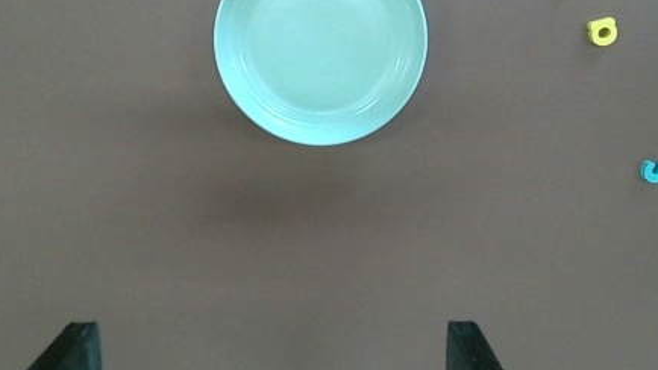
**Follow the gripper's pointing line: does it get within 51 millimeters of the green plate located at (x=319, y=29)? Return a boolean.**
false

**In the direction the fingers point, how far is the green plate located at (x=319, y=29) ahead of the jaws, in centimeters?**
Approximately 40.9 centimeters.

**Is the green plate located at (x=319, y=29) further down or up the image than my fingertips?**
Up.

